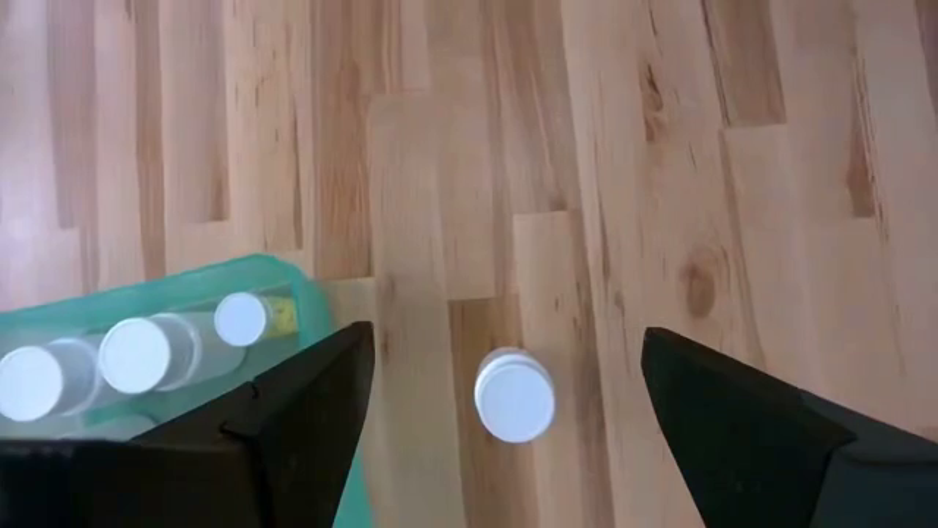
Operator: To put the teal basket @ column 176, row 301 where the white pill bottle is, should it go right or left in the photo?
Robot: right
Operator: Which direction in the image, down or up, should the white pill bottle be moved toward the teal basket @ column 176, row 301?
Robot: up
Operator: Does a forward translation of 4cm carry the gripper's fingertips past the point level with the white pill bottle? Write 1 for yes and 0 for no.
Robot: 0
